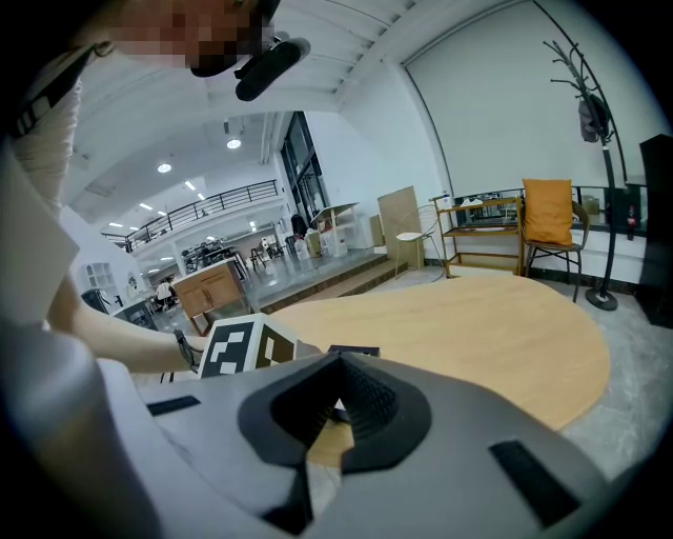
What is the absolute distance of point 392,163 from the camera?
1.702 meters

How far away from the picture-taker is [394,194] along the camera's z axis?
6.128 feet

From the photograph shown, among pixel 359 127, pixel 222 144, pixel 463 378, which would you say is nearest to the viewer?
pixel 463 378

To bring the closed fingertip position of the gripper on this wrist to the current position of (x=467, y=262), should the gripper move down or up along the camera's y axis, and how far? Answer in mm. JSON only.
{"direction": "up", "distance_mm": 178}

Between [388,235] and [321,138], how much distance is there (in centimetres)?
248.3

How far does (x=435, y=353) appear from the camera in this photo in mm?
256

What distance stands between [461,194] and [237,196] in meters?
7.016

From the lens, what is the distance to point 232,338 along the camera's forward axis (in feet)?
0.398

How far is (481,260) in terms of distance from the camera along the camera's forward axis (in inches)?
48.70

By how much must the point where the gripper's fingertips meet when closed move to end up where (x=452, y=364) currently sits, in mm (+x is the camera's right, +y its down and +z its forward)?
(201, 102, 112)

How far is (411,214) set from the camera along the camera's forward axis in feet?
5.818

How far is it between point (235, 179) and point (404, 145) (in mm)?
6477

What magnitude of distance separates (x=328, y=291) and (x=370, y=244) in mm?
1286

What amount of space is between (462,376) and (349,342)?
243mm

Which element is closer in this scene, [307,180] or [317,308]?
[317,308]

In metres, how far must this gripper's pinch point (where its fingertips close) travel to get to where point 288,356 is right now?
0.064

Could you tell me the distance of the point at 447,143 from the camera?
1.191 metres

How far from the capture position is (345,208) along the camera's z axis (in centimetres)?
238.2

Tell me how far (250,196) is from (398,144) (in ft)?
19.441

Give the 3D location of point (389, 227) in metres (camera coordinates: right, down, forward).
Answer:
(0.697, -0.665, 2.146)

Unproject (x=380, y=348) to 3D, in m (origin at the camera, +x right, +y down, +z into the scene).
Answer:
(0.084, 0.157, 0.313)

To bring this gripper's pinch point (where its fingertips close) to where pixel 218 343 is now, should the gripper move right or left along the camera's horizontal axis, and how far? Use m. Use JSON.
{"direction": "left", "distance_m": 0.109}

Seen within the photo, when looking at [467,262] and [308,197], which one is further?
[308,197]

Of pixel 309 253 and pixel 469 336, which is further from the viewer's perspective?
pixel 309 253

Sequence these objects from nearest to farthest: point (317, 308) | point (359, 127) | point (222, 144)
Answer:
point (317, 308) → point (359, 127) → point (222, 144)

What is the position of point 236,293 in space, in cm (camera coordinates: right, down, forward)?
(-103.2, 18.2, 140.0)

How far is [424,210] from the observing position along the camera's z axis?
1.628 m
